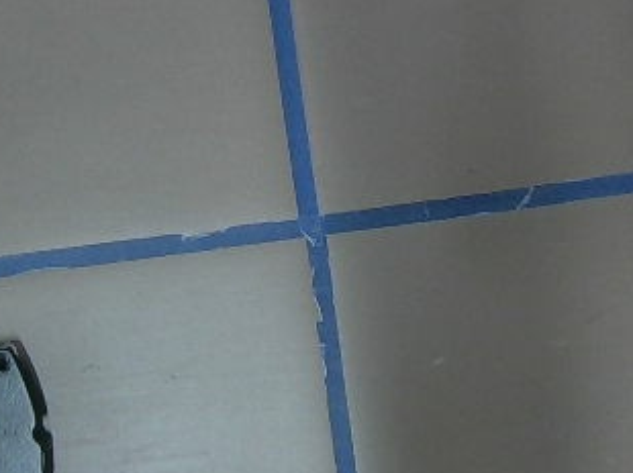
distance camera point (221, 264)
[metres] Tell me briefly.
From the viewpoint of this photo, point (221, 264) is 0.461 metres away.
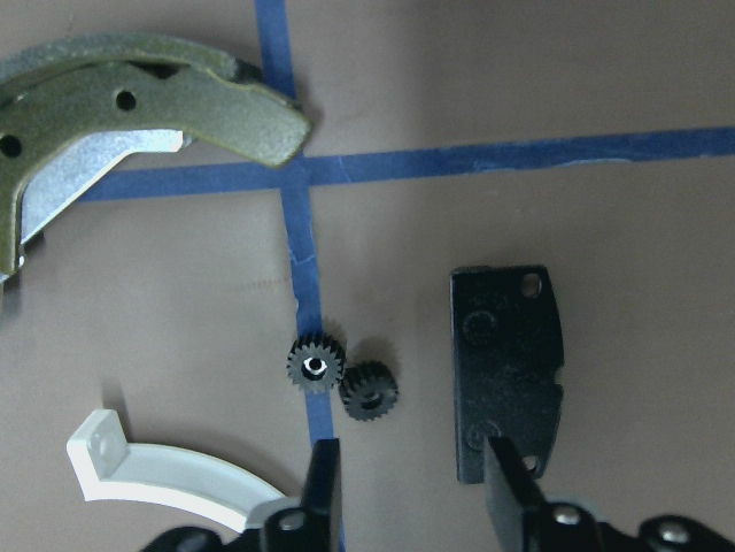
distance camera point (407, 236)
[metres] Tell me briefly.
From the viewpoint of this photo, point (407, 236) is 0.196 metres away.
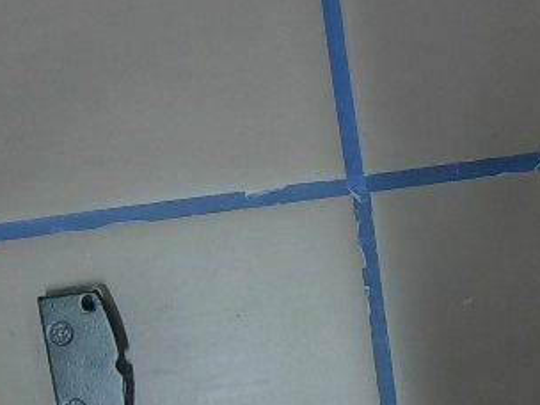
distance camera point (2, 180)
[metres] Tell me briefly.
From the viewpoint of this photo, point (2, 180) is 0.487 metres away.
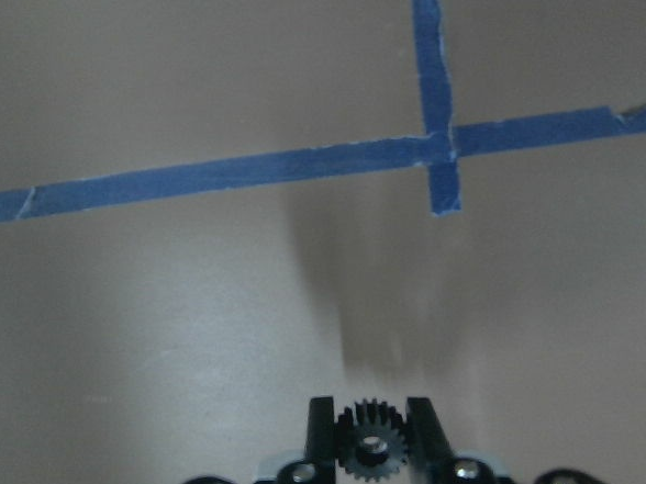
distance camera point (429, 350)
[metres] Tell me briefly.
From the viewpoint of this photo, point (429, 350) is 0.177 metres away.
